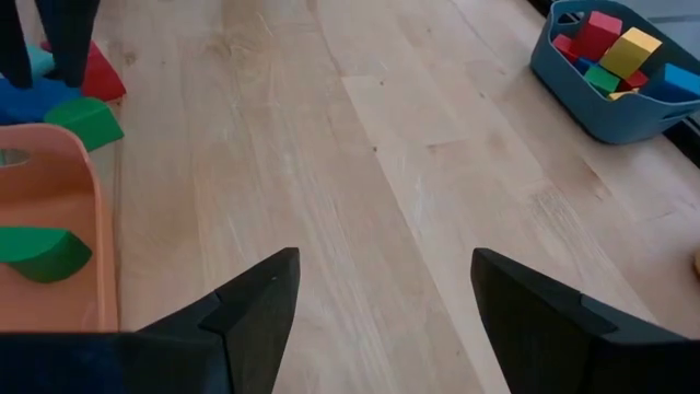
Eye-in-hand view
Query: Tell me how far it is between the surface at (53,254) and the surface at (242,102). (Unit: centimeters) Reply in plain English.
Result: Measured in 3D, the distance from the surface at (53,254) to the surface at (242,102) is 17.3 centimetres.
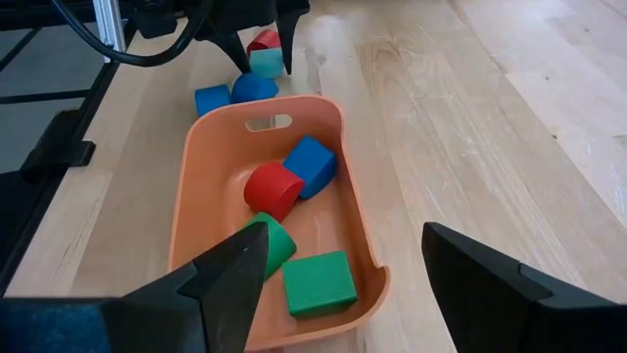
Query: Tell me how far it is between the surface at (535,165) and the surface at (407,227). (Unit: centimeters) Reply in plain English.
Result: Measured in 3D, the distance from the surface at (535,165) to the surface at (407,227) is 12.1 centimetres.
